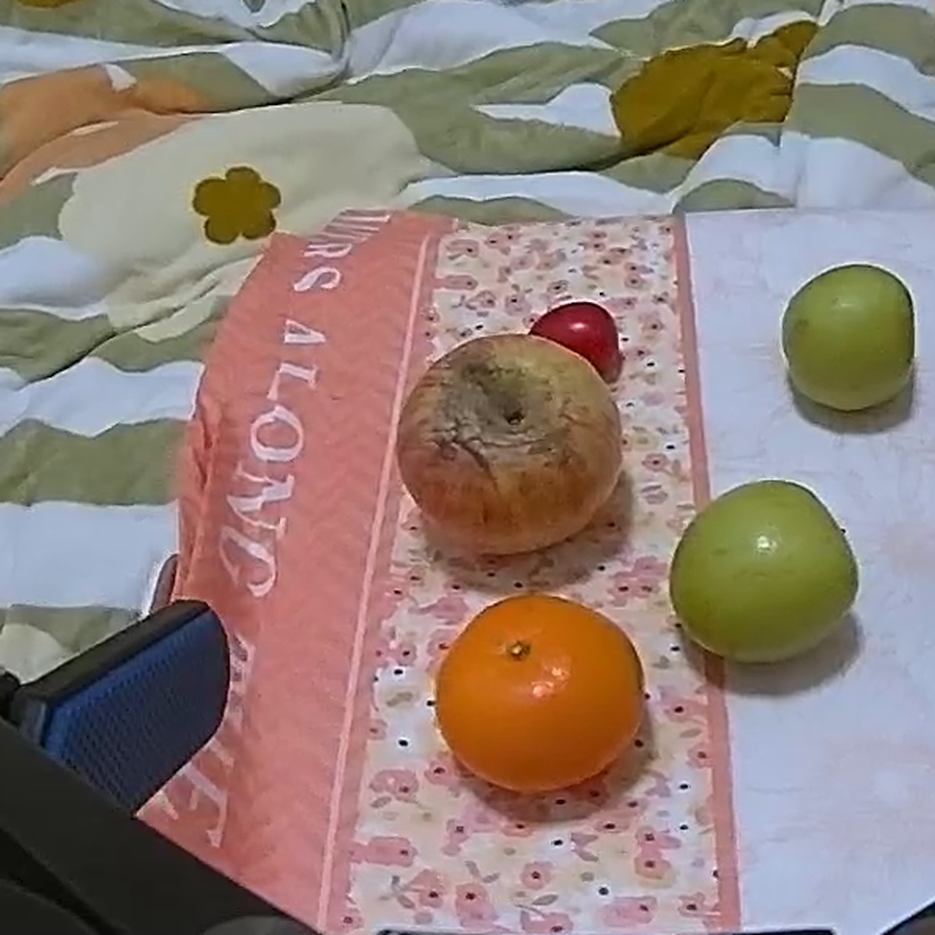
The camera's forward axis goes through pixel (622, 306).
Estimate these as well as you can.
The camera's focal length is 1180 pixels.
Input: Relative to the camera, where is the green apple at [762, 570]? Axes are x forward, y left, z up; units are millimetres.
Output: (331, -43, -65)
